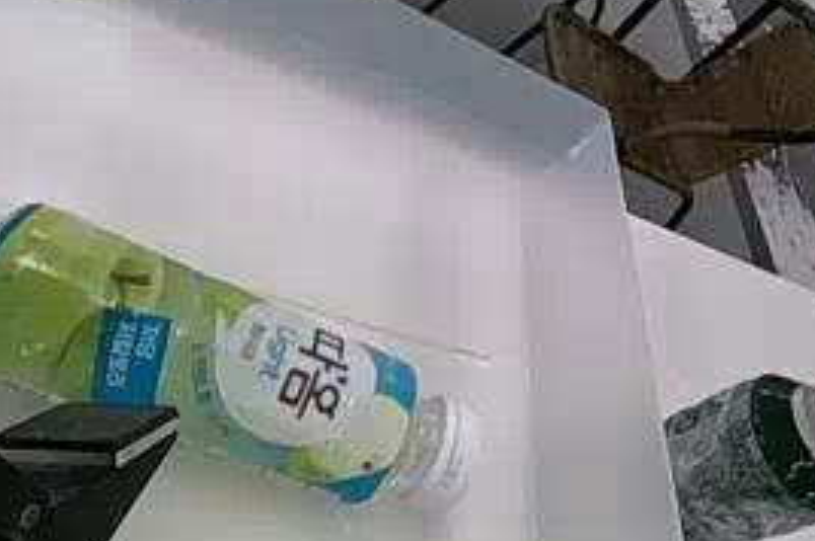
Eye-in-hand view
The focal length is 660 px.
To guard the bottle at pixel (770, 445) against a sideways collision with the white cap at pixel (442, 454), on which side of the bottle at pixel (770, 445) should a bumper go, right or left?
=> Left.
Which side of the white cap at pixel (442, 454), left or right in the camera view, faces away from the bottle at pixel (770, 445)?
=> Left.
